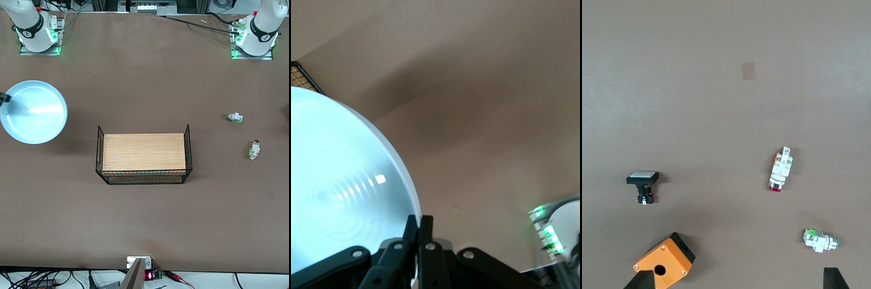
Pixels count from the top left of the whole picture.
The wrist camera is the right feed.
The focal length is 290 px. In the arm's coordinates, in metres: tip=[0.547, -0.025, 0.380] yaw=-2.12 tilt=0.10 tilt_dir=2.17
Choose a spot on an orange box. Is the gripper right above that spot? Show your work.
Orange box: at (664, 262)
Where the gripper would land: (761, 164)
Offset right in the picture ≈ -0.177 m
Offset up in the picture ≈ -0.168 m
Picture right, in the arm's axes = (cos(yaw), sin(yaw)) = (cos(-2.12), sin(-2.12)) = (-0.522, -0.853)
Picture up, in the arm's axes = (-sin(yaw), cos(yaw)) = (0.853, -0.522)
Move = offset right × picture right + offset up × picture up = -0.177 × (-0.522, -0.853) + (-0.168) × (0.853, -0.522) = (-0.051, 0.239) m
Target = tip + move = (0.547, -0.025) + (-0.051, 0.239) = (0.496, 0.214) m
Length of the move = √((-0.051)² + 0.239²) = 0.244 m
Lined up (within 0.02 m)? 0.244 ≥ 0.02, so no
